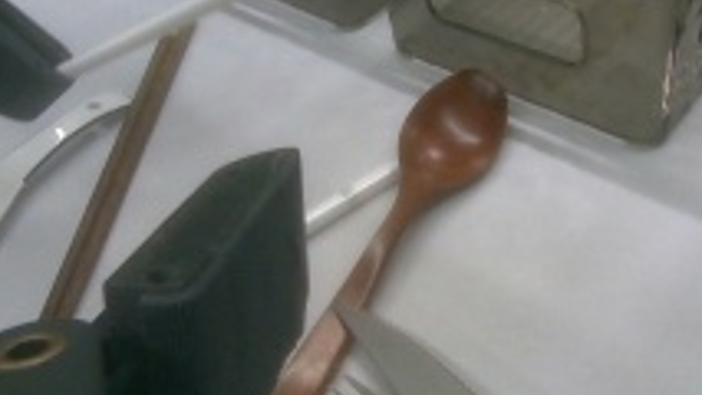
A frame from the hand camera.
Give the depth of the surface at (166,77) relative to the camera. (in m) 0.394
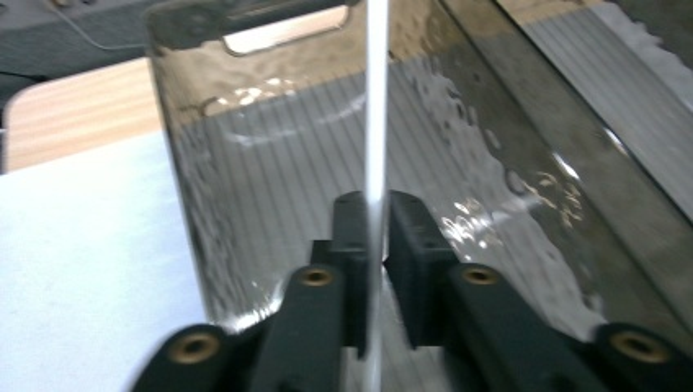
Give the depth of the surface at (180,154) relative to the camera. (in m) 0.149
